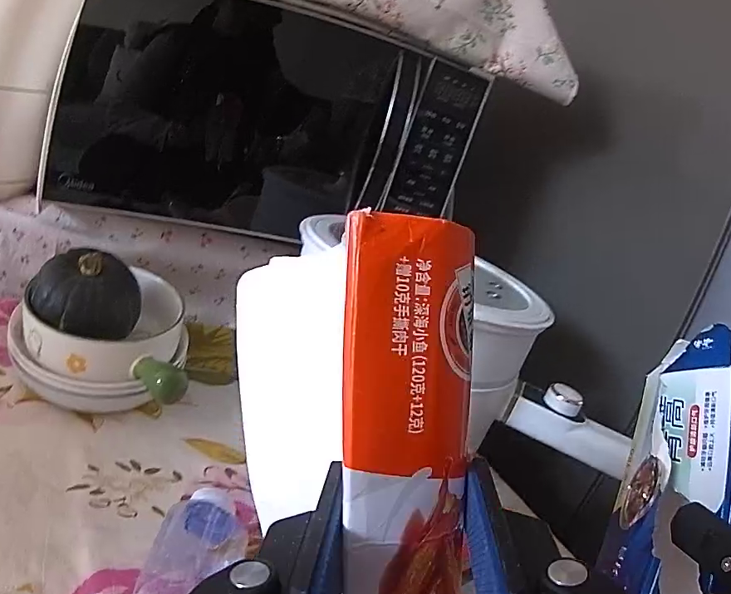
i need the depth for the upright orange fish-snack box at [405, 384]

9.9cm

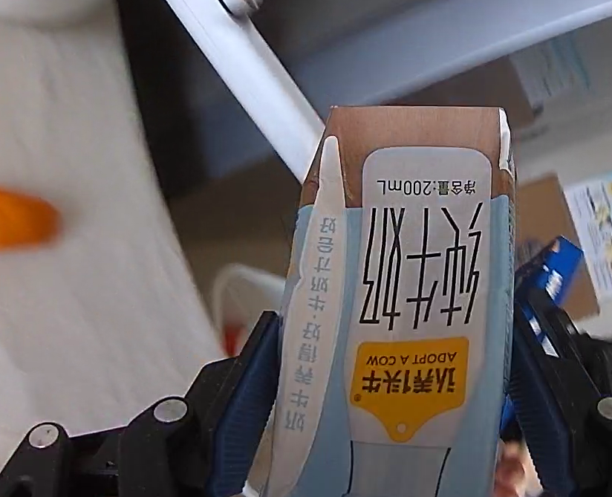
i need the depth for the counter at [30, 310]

20.6cm

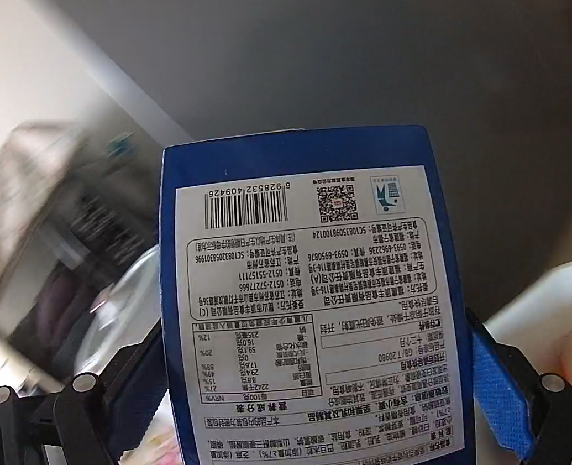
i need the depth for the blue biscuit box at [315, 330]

9.1cm

